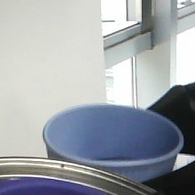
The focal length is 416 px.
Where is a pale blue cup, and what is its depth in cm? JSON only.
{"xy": [111, 142], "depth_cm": 30.8}
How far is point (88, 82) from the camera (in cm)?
80.3
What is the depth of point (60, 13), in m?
0.701
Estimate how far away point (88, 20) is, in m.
0.773
